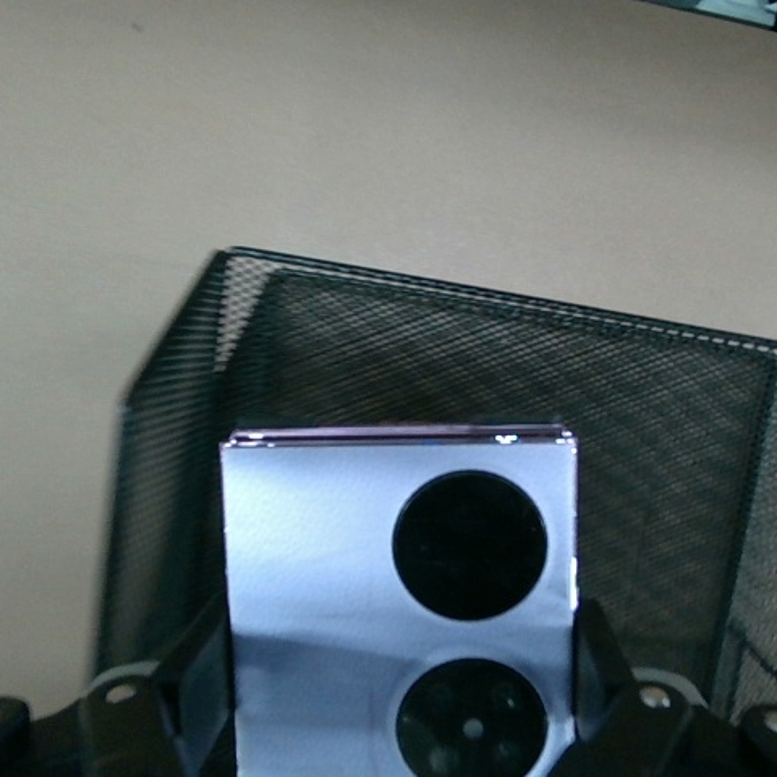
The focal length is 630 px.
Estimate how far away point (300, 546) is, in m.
0.137
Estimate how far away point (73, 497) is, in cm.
28.3
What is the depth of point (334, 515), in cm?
13.6
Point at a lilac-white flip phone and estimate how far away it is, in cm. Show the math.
Position in the image: (337, 534)
Opposite edges: (227, 601), (578, 601)
Apparent size = 578 − 227 = 351 px
Actual size ≈ 7.7 cm
Distance = focal length × actual size ÷ apparent size = 630 × 7.7 ÷ 351 = 13.8 cm
